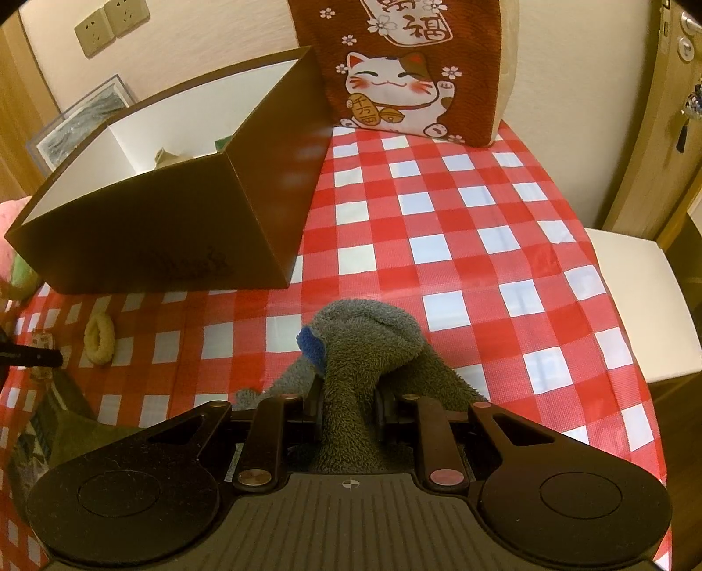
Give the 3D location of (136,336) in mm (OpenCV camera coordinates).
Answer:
(-187, 28, 242)

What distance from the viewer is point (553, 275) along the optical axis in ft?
0.672

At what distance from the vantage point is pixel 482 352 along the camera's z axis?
7.39 inches

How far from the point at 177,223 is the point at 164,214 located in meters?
0.011

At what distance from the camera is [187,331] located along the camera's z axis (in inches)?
9.25

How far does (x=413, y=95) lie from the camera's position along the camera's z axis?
0.945ft

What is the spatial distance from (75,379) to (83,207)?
173 mm

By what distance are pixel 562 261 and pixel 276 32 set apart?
53.8cm

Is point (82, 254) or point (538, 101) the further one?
point (538, 101)

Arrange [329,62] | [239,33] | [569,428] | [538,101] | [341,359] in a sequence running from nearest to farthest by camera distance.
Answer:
[341,359], [569,428], [329,62], [239,33], [538,101]

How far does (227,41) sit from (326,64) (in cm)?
27.2

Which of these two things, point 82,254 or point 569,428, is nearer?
point 569,428

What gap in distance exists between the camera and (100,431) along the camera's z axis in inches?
7.51

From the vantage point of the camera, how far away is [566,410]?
15.4cm

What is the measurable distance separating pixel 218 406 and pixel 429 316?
15.3cm

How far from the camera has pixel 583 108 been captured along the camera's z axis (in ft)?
1.546

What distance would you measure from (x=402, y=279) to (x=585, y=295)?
0.446 feet

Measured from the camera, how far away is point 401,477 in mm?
57

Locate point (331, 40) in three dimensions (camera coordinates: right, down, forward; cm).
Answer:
(-2.0, -28.5, 27.1)

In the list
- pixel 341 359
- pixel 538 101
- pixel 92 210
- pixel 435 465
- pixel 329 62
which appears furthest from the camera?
pixel 538 101

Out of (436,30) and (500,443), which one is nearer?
(500,443)

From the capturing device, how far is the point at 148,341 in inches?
9.33

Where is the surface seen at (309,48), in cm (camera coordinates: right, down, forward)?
(-4.2, -26.5, 26.4)
